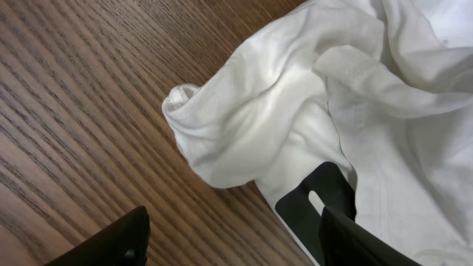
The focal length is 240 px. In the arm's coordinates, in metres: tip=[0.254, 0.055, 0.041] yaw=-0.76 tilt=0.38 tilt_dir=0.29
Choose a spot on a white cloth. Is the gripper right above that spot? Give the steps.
White cloth: pixel (276, 108)
Spot straight below the gripper: (219, 179)
Error right in the image ~ 0.031 m
Error up in the image ~ 0.042 m
Image right, in the arm's axes = (cos(yaw), sin(yaw)) = (cos(-0.76), sin(-0.76)) = (0.725, -0.689)
Image up, in the arm's axes = (-sin(yaw), cos(yaw)) = (0.689, 0.725)
Move = error right * image right + error up * image up = 0.031 * (0.725, -0.689) + 0.042 * (0.689, 0.725) = (0.051, 0.009) m
Target = tip + move = (0.254, 0.055) + (0.051, 0.009) = (0.305, 0.064) m
Distance to move = sqrt(0.051**2 + 0.009**2) = 0.052 m
Lined up (within 0.02 m)? 0.052 >= 0.02, so no
